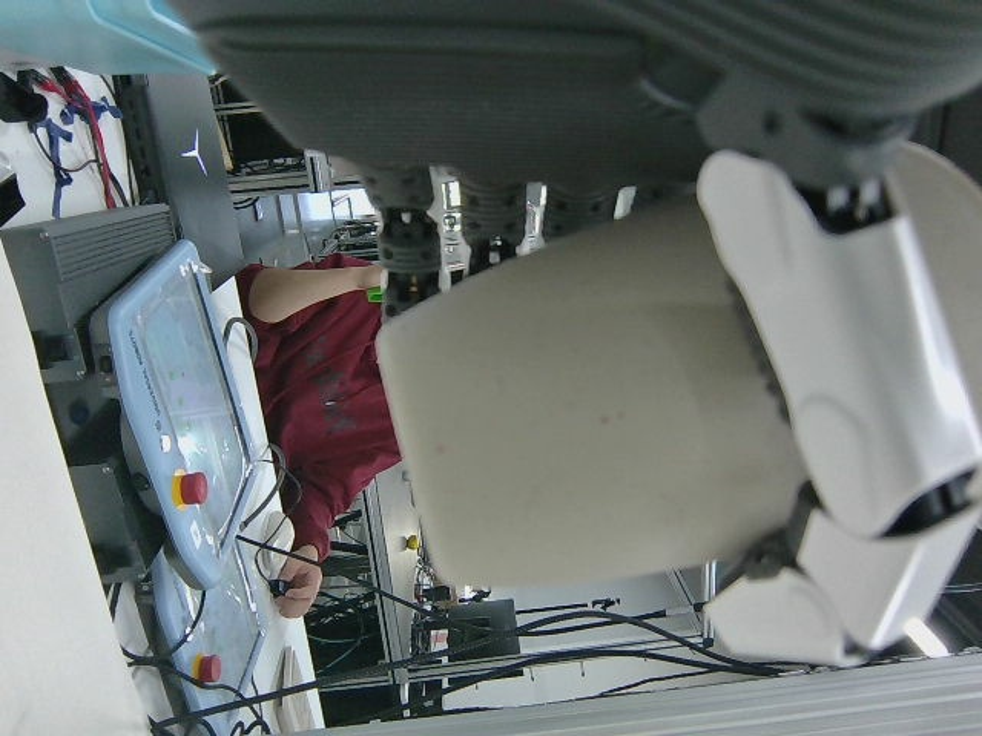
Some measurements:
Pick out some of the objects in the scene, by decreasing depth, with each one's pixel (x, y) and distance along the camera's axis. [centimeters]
gray metal box: [62, 269]; 54.3 cm
light blue plastic bin: [91, 36]; 44.9 cm

